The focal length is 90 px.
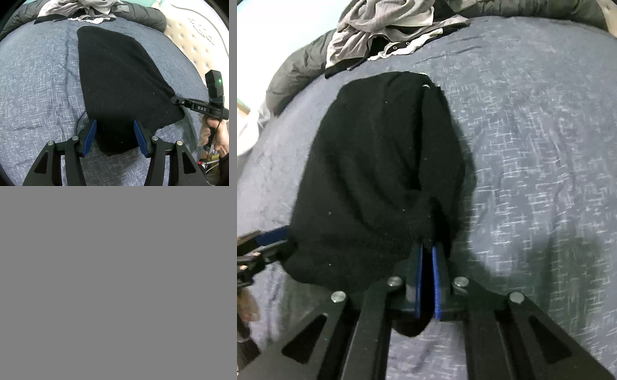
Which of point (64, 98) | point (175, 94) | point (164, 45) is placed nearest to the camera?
point (64, 98)

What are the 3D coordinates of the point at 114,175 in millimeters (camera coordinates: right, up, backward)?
(0, -140, -118)

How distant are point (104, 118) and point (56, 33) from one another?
0.358 metres

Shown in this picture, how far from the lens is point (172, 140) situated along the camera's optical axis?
7.18 inches

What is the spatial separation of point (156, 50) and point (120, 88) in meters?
0.398

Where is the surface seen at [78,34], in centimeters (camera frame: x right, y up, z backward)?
(-9.8, 17.5, -18.3)

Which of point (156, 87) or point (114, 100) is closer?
point (114, 100)

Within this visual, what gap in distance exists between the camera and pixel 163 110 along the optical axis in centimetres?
16.8

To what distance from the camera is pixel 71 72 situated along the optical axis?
174 mm

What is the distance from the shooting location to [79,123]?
0.143 meters

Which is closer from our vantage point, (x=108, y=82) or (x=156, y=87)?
(x=108, y=82)

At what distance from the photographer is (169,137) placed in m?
0.186

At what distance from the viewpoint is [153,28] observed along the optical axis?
2.080ft

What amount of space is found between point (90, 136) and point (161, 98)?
16.1 centimetres

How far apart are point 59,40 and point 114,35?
0.586ft

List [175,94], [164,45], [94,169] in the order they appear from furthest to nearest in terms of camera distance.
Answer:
[164,45]
[175,94]
[94,169]

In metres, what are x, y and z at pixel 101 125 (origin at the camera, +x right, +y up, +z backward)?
(-0.019, -0.038, -0.123)

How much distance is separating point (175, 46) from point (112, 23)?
2.147 ft

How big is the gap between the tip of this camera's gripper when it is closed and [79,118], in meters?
0.064

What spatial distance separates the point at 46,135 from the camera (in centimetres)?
10.8

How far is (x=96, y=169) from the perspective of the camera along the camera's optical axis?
0.117 metres

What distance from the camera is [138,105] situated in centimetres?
14.5

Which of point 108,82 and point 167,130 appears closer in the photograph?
point 108,82

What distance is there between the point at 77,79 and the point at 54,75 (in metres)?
0.055

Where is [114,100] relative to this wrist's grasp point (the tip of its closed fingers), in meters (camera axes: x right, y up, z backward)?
(0.000, 0.031, -0.005)

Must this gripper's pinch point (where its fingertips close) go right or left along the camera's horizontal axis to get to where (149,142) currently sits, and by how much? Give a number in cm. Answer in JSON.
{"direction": "right", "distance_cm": 3.0}

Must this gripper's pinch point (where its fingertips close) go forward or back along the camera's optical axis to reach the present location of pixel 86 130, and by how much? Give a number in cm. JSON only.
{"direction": "back", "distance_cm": 4.9}
